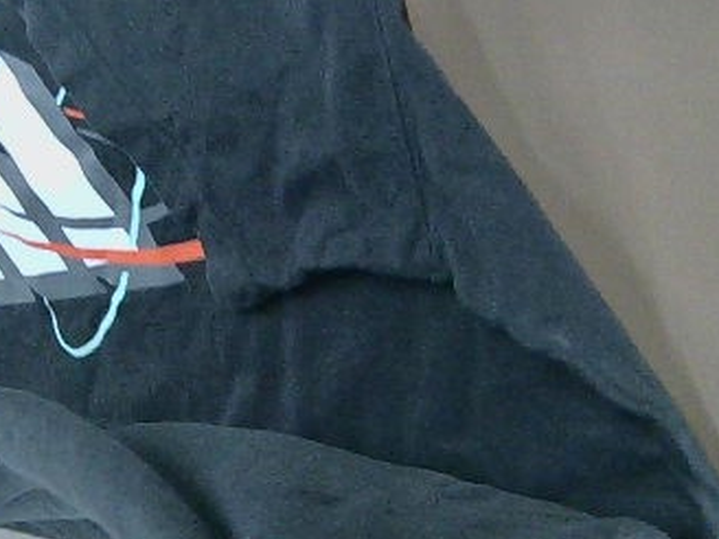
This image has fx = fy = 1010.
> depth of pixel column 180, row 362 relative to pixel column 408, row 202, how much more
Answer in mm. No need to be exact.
Depth difference is 91 mm.
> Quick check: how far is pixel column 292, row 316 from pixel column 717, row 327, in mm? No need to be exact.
roughly 155 mm
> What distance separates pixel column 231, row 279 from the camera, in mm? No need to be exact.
Its depth is about 402 mm.
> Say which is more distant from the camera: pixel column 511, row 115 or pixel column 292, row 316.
It would be pixel column 292, row 316.
